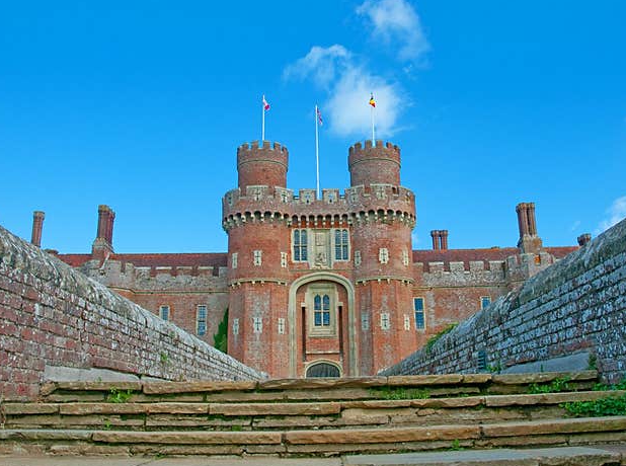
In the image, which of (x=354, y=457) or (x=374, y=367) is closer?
(x=354, y=457)

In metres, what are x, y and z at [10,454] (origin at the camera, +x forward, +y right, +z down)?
(4.81, -2.46, 1.80)

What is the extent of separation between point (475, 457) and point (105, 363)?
6.11 meters

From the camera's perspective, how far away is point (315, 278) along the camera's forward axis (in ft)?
127

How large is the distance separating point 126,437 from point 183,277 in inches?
1531

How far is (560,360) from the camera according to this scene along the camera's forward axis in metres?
7.06

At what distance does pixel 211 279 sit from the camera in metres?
42.6

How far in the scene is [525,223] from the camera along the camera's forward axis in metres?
42.9

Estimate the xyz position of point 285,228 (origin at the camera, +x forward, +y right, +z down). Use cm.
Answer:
(3931, -186, -29)

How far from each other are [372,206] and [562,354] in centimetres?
3192

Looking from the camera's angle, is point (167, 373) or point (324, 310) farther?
point (324, 310)

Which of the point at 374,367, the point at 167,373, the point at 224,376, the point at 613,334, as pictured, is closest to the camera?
the point at 613,334

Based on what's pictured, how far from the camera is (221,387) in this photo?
588 centimetres

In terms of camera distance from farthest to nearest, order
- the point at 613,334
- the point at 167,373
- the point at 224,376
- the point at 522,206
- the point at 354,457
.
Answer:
the point at 522,206 > the point at 224,376 > the point at 167,373 > the point at 613,334 > the point at 354,457

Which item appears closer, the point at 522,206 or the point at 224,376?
the point at 224,376

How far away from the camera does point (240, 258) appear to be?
38.3 metres

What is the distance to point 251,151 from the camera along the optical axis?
39.8m

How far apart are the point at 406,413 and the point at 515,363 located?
430 centimetres

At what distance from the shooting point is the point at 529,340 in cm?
838

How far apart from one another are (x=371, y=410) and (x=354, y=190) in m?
34.9

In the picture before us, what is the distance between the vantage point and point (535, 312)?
8203 millimetres

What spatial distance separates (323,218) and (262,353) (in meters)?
9.86

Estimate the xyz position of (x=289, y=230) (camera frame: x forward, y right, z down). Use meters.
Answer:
(39.52, -1.59, -0.16)
